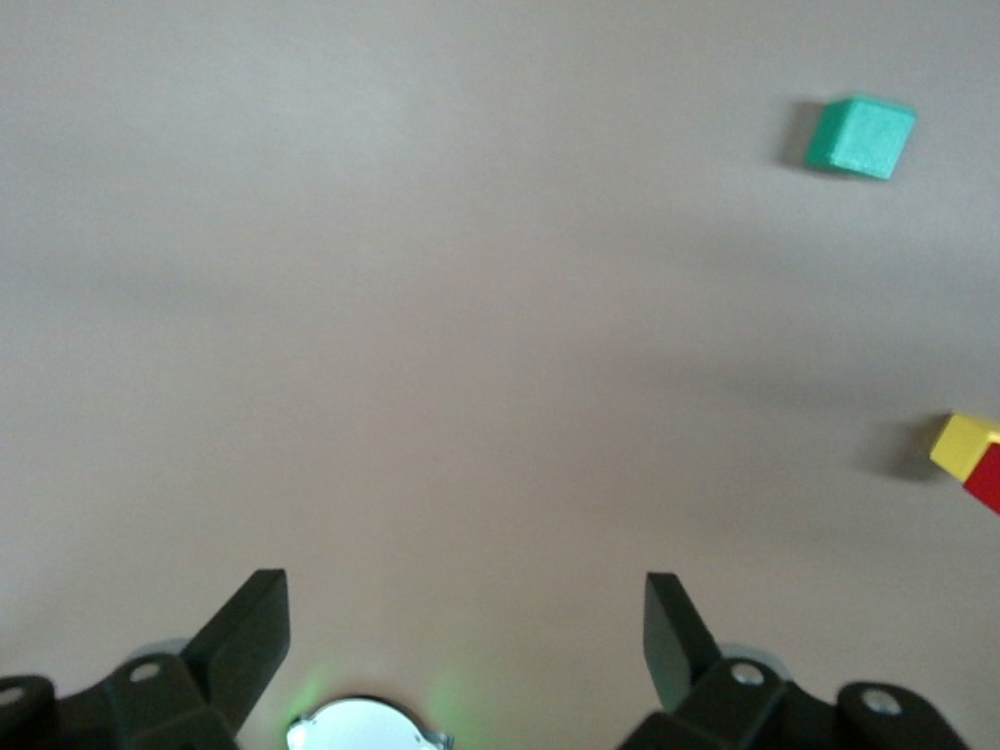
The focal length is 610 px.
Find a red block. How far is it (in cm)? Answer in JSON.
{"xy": [977, 485], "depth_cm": 52.6}
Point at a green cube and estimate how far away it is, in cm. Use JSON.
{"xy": [863, 132], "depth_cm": 45.0}
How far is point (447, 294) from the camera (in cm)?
55.9
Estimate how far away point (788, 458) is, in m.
0.59
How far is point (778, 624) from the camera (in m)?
0.65
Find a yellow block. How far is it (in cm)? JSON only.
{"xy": [966, 436], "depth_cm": 54.7}
